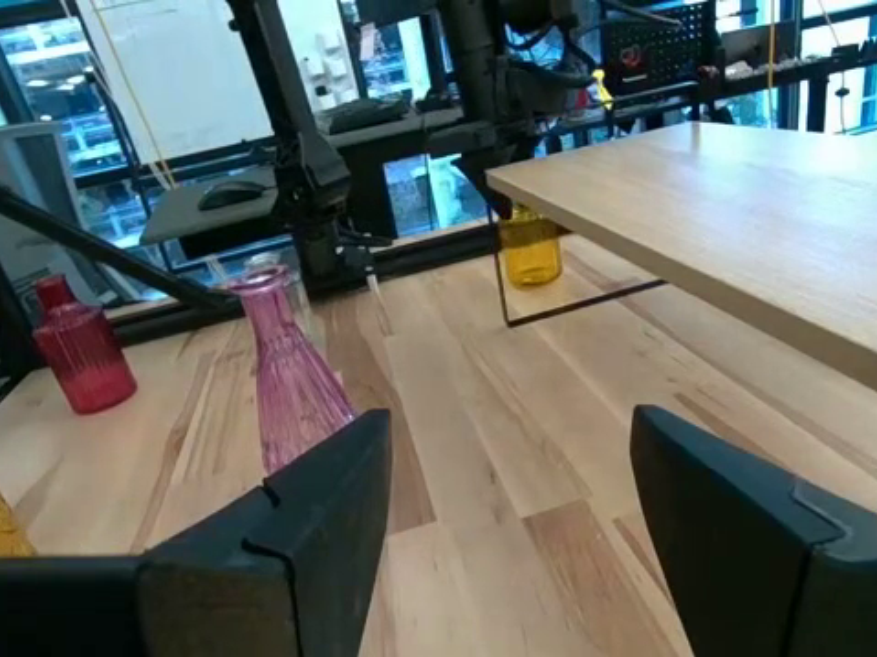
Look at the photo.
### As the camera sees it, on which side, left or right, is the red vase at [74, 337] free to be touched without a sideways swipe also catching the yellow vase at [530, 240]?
left

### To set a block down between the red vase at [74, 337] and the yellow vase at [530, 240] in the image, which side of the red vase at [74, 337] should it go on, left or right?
right

